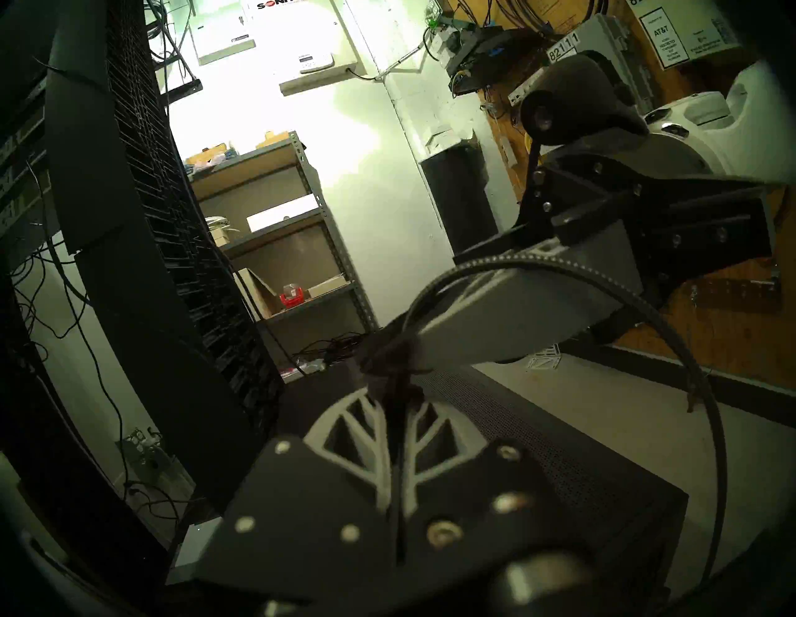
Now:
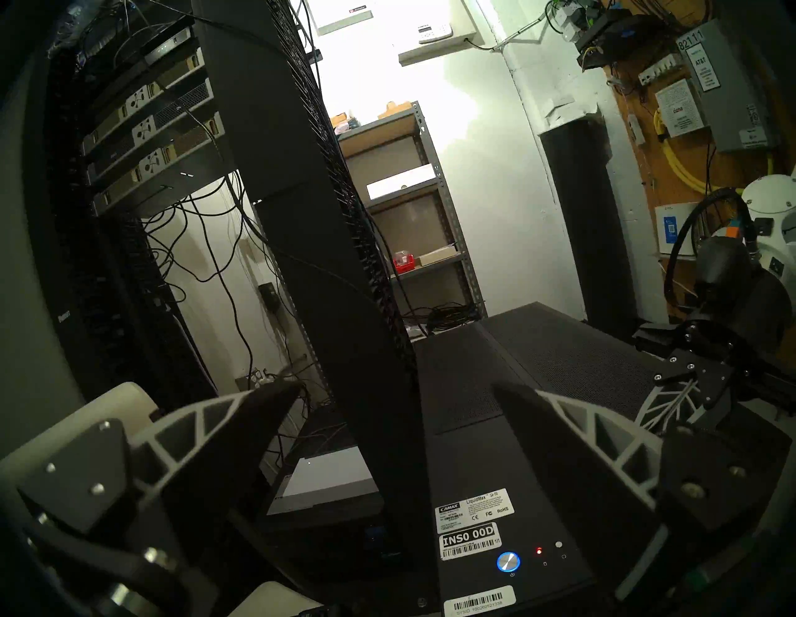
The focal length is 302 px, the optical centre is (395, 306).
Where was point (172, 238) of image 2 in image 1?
[33, 290]
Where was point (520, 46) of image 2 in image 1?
[401, 76]
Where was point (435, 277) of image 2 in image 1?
[328, 308]
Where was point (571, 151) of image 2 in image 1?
[449, 177]
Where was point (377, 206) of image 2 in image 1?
[259, 238]
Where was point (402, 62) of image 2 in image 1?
[284, 92]
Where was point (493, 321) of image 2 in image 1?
hidden
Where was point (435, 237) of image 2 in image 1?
[327, 267]
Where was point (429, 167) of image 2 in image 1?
[312, 197]
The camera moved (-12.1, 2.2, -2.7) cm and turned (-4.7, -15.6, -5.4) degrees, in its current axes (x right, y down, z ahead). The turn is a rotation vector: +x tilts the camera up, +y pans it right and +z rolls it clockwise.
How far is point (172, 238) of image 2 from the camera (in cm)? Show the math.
Match in image 1: (33, 290)
Lens distortion: too large to triangulate
Depth ≈ 105.1 cm
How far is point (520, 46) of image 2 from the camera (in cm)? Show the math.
Match in image 1: (401, 76)
Lens distortion: too large to triangulate
Depth ≈ 145.9 cm
